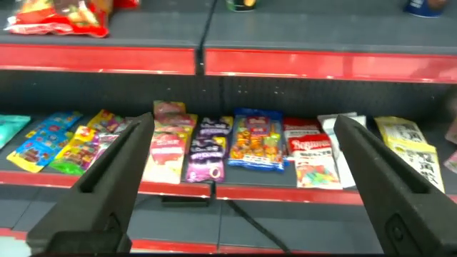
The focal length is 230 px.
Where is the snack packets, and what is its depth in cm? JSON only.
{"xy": [250, 143], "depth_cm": 71.5}
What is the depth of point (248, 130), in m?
0.749
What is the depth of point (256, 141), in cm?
71.9
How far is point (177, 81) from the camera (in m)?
0.767
